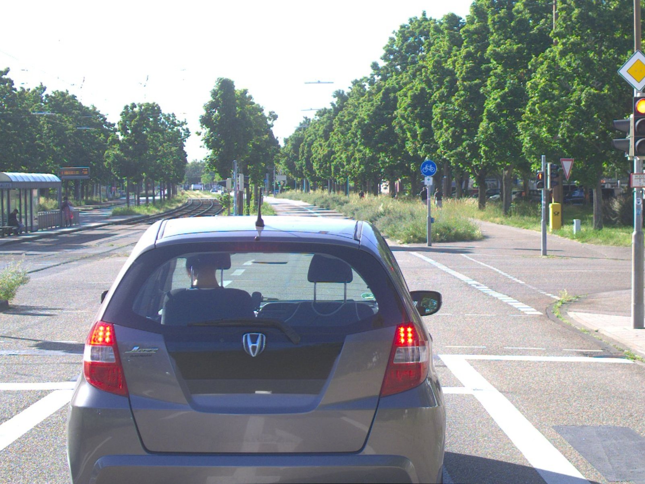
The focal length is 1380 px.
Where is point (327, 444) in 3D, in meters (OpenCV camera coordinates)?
(0.02, 0.82, 5.66)

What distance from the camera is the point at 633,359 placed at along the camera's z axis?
15.9m

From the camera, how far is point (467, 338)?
17.7 m

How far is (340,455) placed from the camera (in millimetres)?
5700

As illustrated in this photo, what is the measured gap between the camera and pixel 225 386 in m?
5.73

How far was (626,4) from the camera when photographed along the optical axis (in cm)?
5414

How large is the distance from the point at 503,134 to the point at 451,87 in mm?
12919

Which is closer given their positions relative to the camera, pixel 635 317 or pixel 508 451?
pixel 508 451

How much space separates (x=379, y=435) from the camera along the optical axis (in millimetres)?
5745

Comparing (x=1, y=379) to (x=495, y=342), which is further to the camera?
(x=495, y=342)

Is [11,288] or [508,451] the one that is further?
[11,288]

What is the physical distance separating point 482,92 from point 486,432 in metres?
66.1

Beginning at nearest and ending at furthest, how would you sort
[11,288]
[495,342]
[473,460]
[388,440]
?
[388,440], [473,460], [495,342], [11,288]

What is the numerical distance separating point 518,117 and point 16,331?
1951 inches

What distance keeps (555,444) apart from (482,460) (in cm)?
87

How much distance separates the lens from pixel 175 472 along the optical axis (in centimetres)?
570

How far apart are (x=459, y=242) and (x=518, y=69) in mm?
16815

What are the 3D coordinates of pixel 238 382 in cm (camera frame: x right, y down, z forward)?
(-35, 58, 572)

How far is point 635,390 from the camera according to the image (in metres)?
12.6

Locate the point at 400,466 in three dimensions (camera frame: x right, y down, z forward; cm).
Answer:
(32, 93, 576)

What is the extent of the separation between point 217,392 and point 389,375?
2.37ft

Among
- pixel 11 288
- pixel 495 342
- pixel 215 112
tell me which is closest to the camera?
pixel 495 342

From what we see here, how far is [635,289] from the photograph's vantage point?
28378 millimetres
